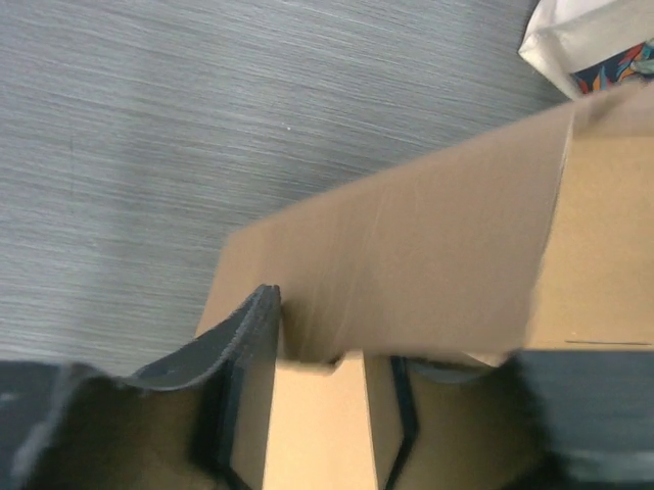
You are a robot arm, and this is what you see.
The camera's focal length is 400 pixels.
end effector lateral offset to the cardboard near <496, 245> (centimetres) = 4.0 to the right
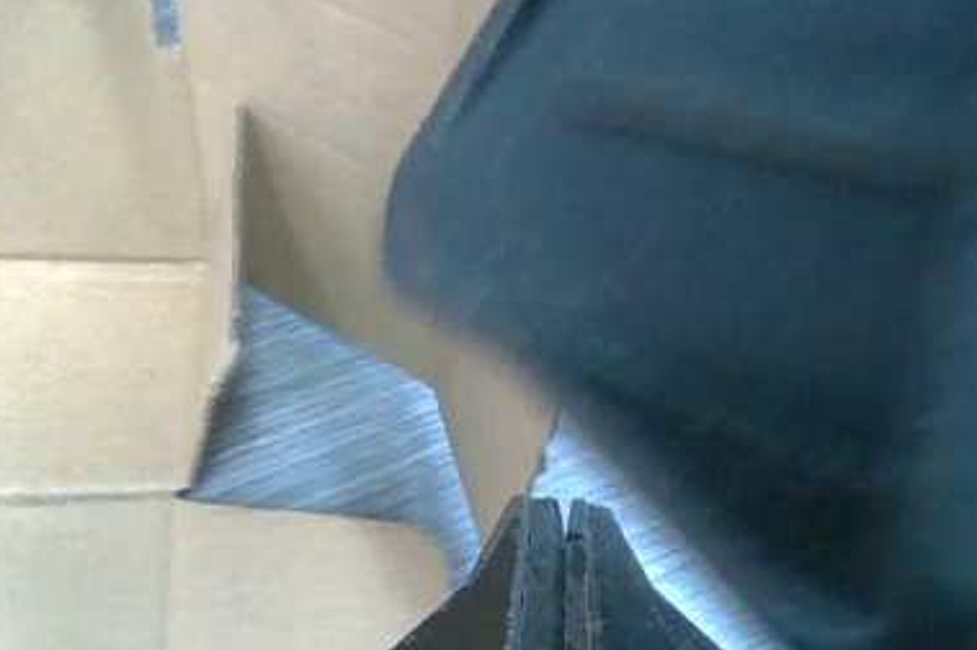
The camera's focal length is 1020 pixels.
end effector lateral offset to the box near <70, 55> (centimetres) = 12.6 to the left
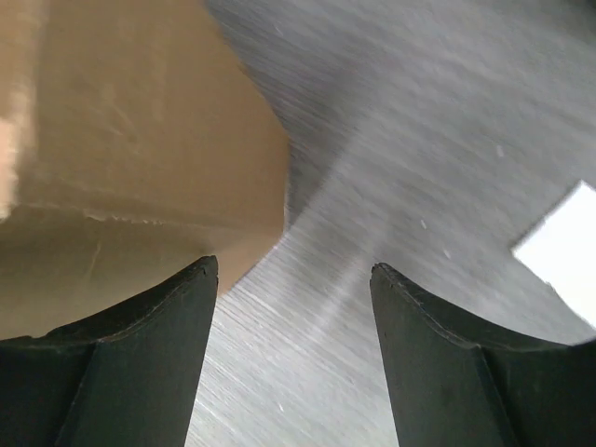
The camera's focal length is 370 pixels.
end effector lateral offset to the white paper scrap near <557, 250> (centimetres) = 13.9 to the right
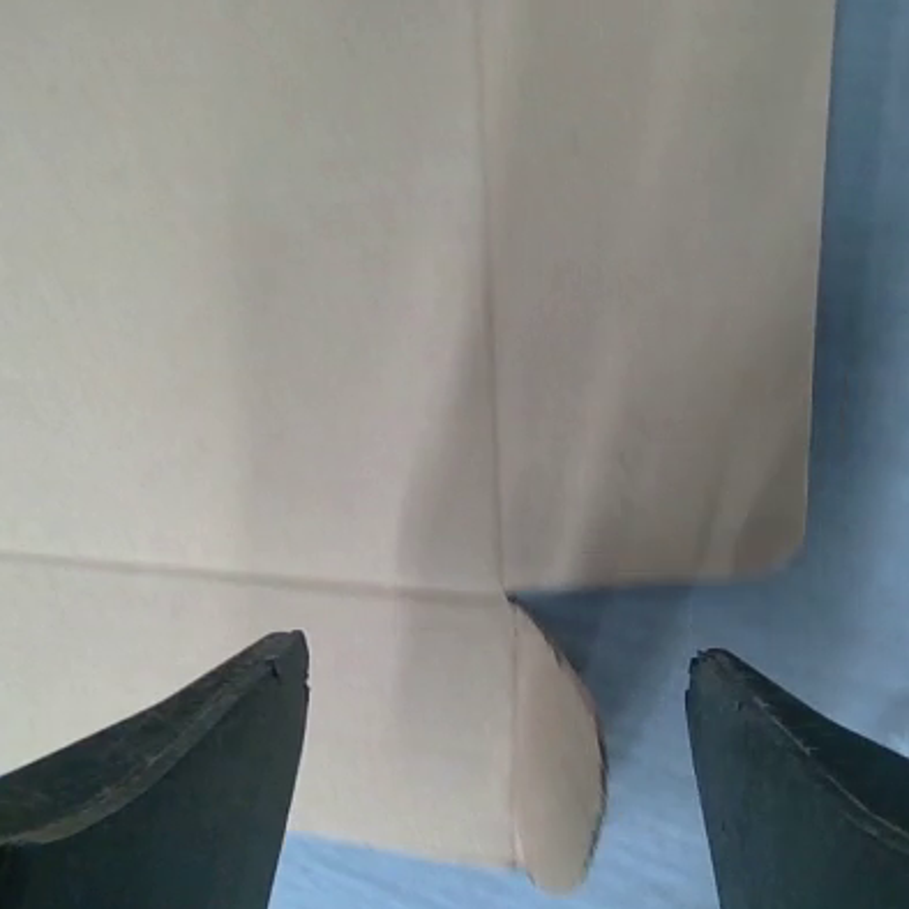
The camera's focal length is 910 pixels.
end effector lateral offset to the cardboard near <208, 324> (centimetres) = 6.0 to the left
